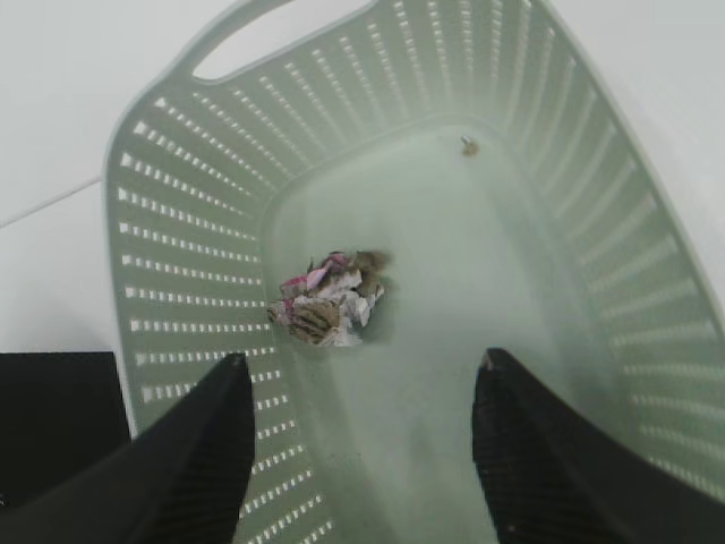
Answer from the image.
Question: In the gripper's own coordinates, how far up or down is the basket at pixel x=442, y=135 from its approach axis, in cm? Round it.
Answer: 2 centimetres up

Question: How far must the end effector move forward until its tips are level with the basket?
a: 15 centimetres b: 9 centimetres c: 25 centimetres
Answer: a

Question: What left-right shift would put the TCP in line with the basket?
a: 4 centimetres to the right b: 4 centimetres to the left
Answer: a

